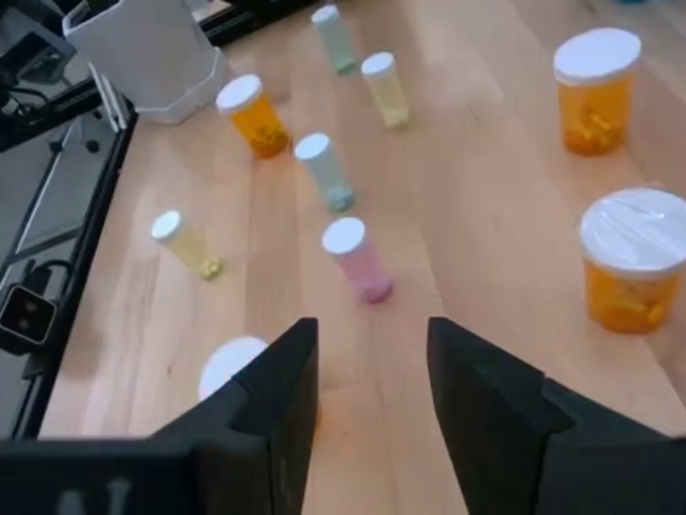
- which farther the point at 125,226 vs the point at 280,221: the point at 125,226
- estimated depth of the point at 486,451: 7.6 cm
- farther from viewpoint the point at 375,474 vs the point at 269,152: the point at 269,152
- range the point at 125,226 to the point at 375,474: 36.9 cm
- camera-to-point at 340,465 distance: 25.3 cm
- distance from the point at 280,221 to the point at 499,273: 18.7 cm
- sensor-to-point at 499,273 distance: 28.8 cm
